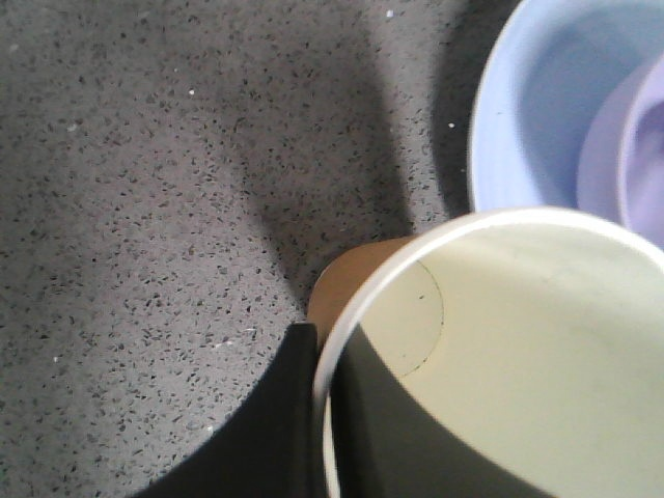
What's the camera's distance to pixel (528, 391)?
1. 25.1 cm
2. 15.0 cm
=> 2
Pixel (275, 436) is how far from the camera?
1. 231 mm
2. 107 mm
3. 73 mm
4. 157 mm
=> 3
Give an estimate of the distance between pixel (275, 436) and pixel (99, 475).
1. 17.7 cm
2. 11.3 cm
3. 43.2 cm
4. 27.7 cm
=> 1
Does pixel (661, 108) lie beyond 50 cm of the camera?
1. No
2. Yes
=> 1
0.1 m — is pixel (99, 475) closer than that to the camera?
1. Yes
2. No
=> 2
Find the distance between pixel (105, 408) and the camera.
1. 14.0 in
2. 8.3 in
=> 2
